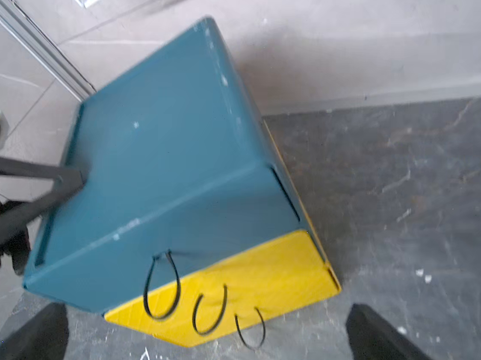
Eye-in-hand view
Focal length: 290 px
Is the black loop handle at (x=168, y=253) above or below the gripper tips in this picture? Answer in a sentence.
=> In the picture, the black loop handle at (x=168, y=253) is above the gripper tips.
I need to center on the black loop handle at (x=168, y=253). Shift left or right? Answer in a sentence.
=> The lateral correction needed for the black loop handle at (x=168, y=253) is to the left.
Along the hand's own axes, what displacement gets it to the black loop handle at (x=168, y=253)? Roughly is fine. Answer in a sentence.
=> Shift 30 mm to the left, 55 mm down and 81 mm forward.
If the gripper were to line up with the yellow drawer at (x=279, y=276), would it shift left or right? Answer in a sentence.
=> Relative to the end effector, the yellow drawer falls on the right.
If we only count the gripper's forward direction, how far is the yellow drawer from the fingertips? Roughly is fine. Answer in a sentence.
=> In the pointing direction, the distance still to close between the jaws and the yellow drawer is 112 mm.
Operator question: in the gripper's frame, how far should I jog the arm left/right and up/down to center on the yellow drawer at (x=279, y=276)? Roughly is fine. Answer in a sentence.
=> Move the gripper 56 mm to the right and 109 mm down.
